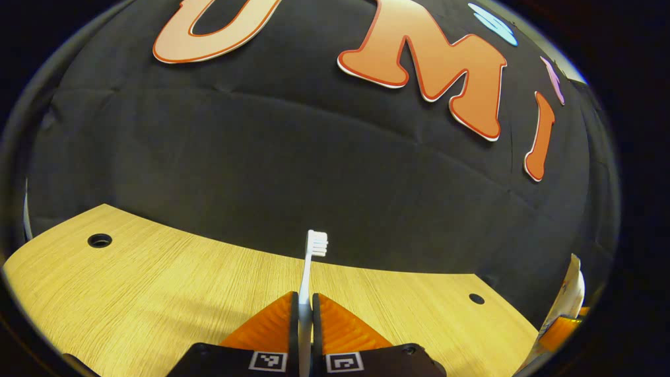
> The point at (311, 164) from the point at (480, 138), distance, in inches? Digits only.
14.6
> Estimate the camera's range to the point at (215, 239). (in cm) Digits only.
37.1
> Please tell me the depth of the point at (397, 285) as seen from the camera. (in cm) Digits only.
41.8
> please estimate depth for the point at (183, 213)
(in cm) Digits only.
34.0
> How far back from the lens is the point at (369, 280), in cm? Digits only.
41.1
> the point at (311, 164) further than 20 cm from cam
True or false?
True
